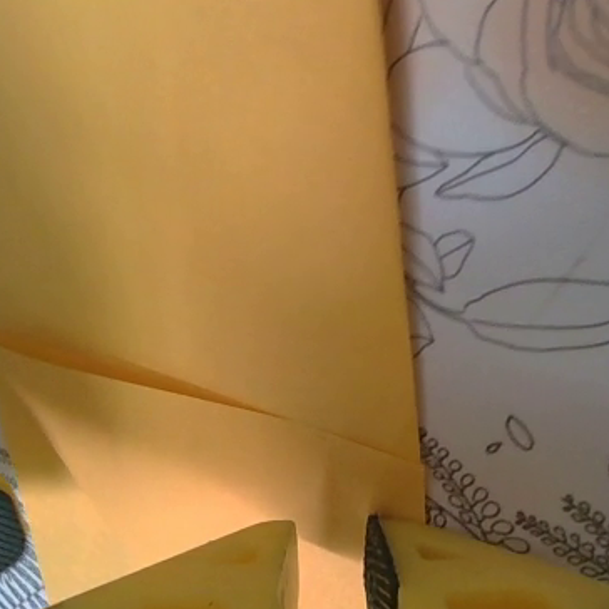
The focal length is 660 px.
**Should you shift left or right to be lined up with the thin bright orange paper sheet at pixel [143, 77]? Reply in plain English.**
For alignment with the thin bright orange paper sheet, the direction of travel is left.

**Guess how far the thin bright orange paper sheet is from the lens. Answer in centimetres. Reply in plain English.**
Relative to the camera, the thin bright orange paper sheet sits at a depth of 8.6 centimetres.

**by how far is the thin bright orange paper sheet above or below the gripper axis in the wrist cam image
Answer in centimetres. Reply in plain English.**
Viewed through the wrist-mounted camera, the thin bright orange paper sheet is displaced vertically from the gripper's boresight by 6.2 centimetres up.

